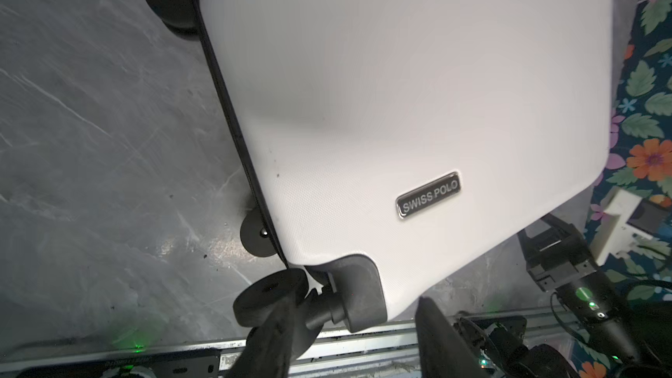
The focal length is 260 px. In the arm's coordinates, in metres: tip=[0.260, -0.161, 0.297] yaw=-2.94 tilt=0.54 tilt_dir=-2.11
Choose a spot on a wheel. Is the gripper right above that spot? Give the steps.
Wheel: at (255, 237)
Spot straight below the gripper: (313, 247)
Gap right in the picture ≈ -0.030 m
Gap up in the picture ≈ -0.048 m (measured in the arm's xy plane; from this camera angle, the point appears above the landing spot)
Picture right, in the arm's axes = (cos(yaw), sin(yaw)) = (cos(-2.94), sin(-2.94)) = (-0.980, -0.200)
Picture up, in the arm's axes = (-sin(yaw), cos(yaw)) = (0.200, -0.980)
Move = gap right × picture right + gap up × picture up = -0.030 × (-0.980, -0.200) + (-0.048) × (0.200, -0.980) = (0.020, 0.053) m
New position = tip + move = (0.260, -0.161) + (0.020, 0.053) = (0.280, -0.108) m
Length of the move = √(0.020² + 0.053²) = 0.057 m
Lined up (within 0.02 m)? 0.057 ≥ 0.02, so no
